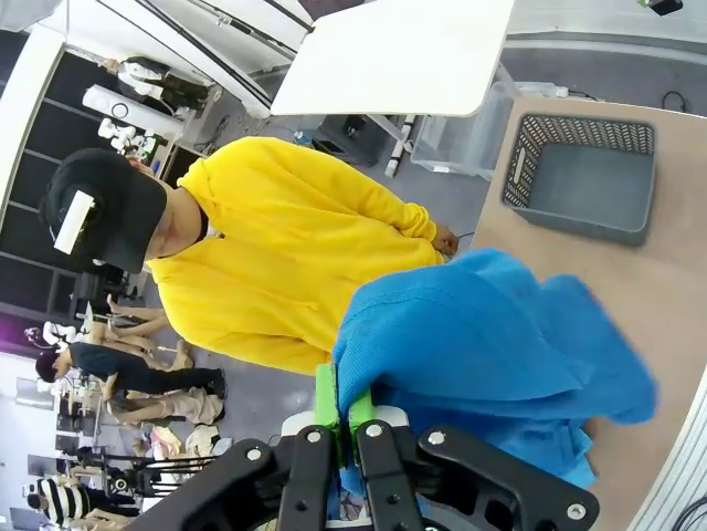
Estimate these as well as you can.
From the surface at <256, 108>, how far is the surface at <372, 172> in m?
1.97

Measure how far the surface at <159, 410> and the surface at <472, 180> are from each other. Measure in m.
2.92

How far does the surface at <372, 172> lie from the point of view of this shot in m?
2.51

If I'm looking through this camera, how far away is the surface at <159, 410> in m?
2.91

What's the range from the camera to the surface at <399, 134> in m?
2.28

